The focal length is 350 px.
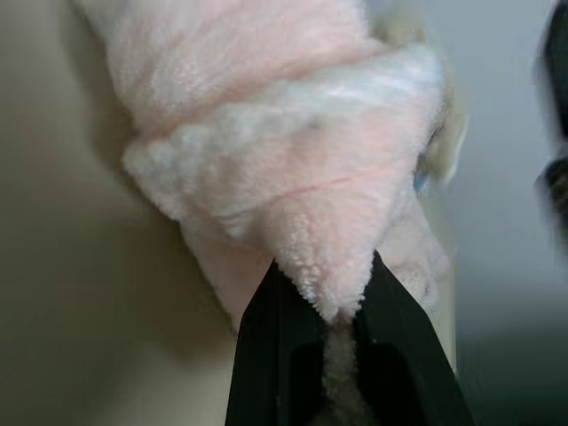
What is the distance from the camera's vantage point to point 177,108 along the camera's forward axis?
3.30 inches

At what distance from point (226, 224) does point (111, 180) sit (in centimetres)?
4.1

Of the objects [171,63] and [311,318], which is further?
[171,63]

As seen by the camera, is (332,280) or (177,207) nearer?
(332,280)

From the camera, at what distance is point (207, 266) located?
104 millimetres

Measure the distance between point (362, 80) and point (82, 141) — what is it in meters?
0.075

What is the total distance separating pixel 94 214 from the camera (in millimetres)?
91

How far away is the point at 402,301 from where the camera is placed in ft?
0.216

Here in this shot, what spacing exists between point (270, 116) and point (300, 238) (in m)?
0.024

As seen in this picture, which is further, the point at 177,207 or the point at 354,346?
the point at 177,207

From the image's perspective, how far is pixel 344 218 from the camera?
0.207 feet

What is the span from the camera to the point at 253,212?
67 mm

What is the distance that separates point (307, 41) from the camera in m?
0.081

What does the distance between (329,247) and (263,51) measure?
4.9 centimetres

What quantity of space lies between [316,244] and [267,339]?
19 mm

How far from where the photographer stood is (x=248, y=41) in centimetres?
8.2

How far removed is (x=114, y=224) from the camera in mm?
92

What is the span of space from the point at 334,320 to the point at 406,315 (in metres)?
0.014

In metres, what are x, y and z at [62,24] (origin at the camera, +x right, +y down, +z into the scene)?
(-0.064, -0.055, 0.100)

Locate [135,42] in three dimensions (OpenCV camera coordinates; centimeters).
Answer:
(-4.0, -4.6, 9.2)

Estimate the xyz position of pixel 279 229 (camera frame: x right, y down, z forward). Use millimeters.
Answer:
(-1, 3, 64)
